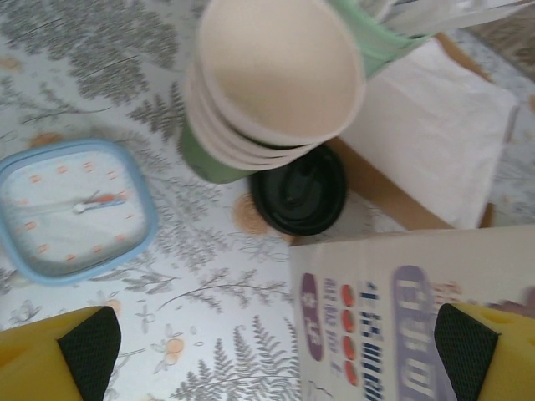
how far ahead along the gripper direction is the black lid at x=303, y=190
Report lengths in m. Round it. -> Roughly 0.21 m ahead of the tips.
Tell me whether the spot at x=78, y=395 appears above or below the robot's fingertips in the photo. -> The spot at x=78, y=395 appears below the robot's fingertips in the photo.
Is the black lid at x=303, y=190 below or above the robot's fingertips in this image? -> In the image, the black lid at x=303, y=190 is above the robot's fingertips.
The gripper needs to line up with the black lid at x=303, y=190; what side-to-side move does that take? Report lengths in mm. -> Looks like 28 mm right.
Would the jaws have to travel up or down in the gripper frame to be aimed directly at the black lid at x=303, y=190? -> Move the gripper down.
